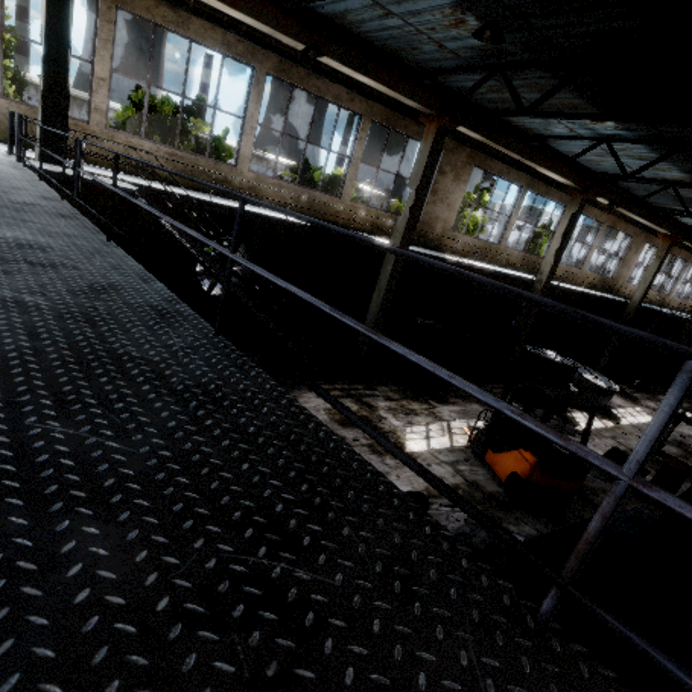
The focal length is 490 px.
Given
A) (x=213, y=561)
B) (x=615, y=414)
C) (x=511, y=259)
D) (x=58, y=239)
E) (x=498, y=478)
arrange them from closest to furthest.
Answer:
1. (x=213, y=561)
2. (x=58, y=239)
3. (x=498, y=478)
4. (x=615, y=414)
5. (x=511, y=259)

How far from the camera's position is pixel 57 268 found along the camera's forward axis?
2737 millimetres

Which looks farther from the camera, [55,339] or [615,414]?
[615,414]

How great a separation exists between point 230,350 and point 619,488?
1688mm

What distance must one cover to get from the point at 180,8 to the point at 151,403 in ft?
47.2

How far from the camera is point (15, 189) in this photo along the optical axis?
204 inches

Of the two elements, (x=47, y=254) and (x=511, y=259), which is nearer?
(x=47, y=254)

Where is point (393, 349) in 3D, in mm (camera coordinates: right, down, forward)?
(135, 18, 1472)

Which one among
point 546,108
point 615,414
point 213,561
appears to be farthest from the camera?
point 615,414

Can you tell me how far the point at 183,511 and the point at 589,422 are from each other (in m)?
11.0

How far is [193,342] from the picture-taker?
2.21 meters

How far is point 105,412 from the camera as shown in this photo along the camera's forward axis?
140cm

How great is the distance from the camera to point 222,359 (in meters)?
2.11

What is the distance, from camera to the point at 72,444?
1201 millimetres

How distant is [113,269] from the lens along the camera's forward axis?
3.07 m

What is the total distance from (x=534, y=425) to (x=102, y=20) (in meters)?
14.5

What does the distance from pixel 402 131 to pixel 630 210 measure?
12189 mm

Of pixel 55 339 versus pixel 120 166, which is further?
pixel 120 166

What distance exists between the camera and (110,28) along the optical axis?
472 inches

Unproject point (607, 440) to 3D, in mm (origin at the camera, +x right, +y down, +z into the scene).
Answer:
(8782, 3308, 16914)

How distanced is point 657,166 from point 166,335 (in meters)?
25.4

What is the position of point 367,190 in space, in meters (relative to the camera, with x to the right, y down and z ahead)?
(2.69, -21.58, 73.07)

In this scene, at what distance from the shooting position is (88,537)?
92 cm
